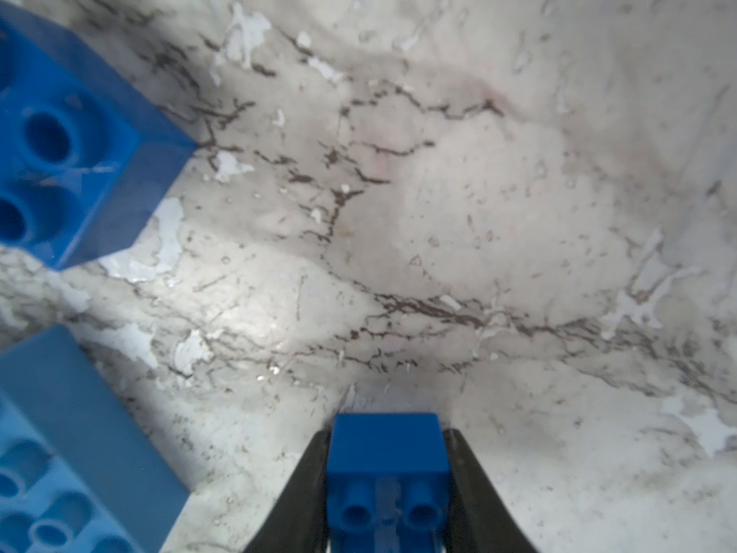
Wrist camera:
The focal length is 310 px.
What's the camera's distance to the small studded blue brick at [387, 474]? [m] Maybe 0.077 m.
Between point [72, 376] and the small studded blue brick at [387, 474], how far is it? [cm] It comes to 8.6 cm.
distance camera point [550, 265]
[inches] Estimated at 3.3 in.
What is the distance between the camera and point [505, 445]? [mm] I'd say 101 mm.
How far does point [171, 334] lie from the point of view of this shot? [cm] It's about 8.7 cm away.
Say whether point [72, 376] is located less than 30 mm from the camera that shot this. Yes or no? no
